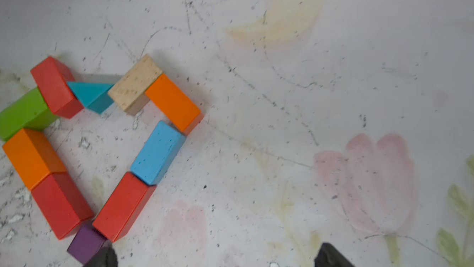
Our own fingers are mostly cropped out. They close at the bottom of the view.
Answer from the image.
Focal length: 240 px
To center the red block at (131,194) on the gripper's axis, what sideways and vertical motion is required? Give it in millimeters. Move the gripper 84mm left and 81mm down.
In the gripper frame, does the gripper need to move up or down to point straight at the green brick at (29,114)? Move the gripper down.
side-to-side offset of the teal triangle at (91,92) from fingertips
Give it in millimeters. Close to 136mm left.
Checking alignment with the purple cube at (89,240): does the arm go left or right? Going by the photo, left.
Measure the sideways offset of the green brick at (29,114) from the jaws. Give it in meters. That's 0.205m left.
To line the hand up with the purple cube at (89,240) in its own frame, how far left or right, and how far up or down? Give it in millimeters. It's 124mm left and 116mm down.
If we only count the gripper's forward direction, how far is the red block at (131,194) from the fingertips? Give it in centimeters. Roughly 12.5cm.
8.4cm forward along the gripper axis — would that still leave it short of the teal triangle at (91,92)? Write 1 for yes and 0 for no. 1
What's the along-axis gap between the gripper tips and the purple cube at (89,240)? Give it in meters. Around 0.102m forward.
